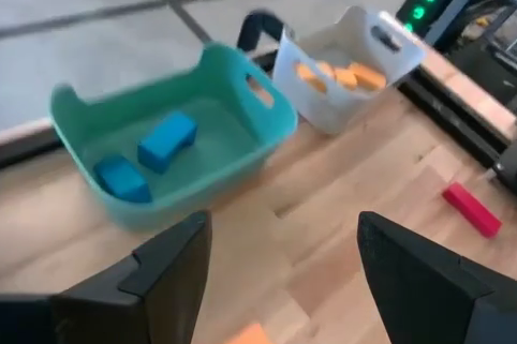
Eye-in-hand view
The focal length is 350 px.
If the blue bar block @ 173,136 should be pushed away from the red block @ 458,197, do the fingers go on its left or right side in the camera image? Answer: right
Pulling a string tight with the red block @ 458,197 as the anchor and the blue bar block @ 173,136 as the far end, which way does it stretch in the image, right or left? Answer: left
